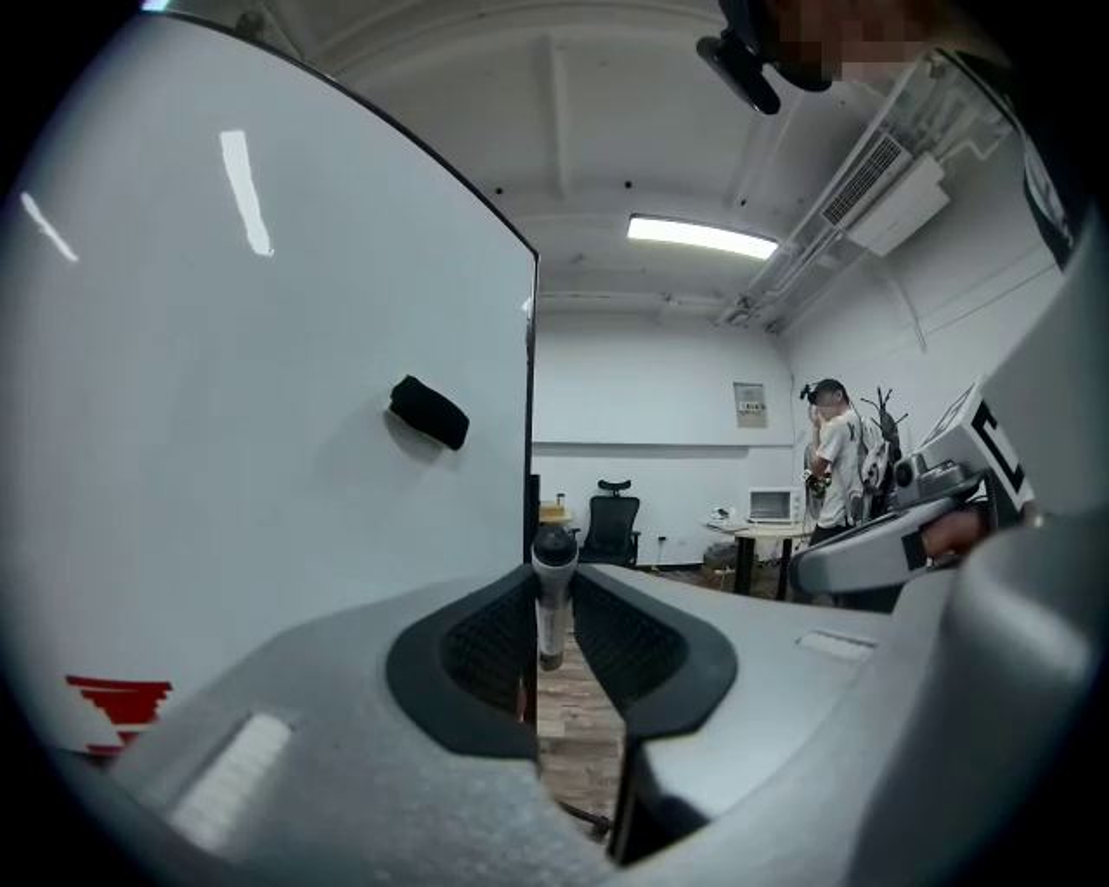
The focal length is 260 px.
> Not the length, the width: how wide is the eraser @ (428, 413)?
Around 5.6 centimeters across.
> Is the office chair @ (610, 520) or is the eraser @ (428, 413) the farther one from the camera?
The office chair, by depth.
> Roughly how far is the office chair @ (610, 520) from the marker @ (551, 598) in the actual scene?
265.9 centimeters
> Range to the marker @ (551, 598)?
That's 10.2 centimeters.
